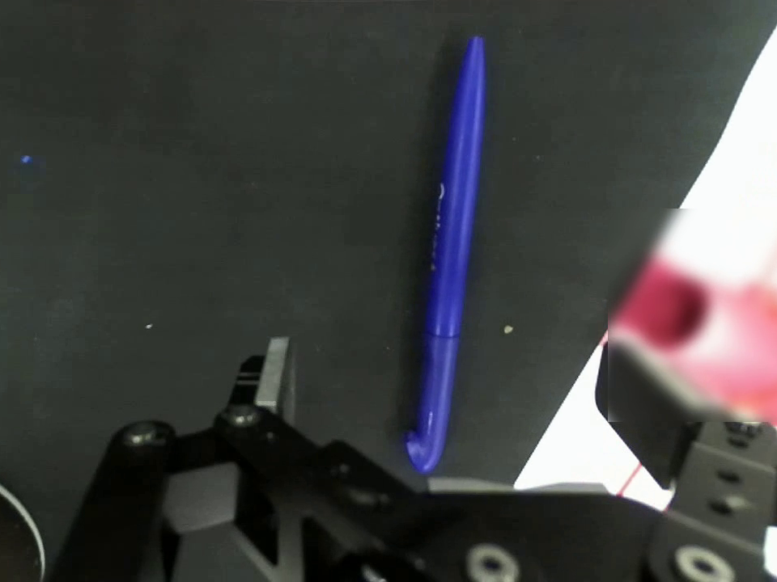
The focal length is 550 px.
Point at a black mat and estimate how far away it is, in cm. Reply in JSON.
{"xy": [87, 195], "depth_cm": 16.1}
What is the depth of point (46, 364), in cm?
17.5
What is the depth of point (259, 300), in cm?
17.7
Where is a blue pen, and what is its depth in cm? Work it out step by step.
Pixel: (445, 243)
Endpoints: (421, 473), (479, 36)
Apparent size = √((479 − 421)² + (473 − 36)²) = 441 px
Real size ≈ 13.9 cm
Depth = focal length × real size ÷ apparent size = 550 × 13.9 ÷ 441 = 17.3 cm
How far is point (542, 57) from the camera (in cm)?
16.5
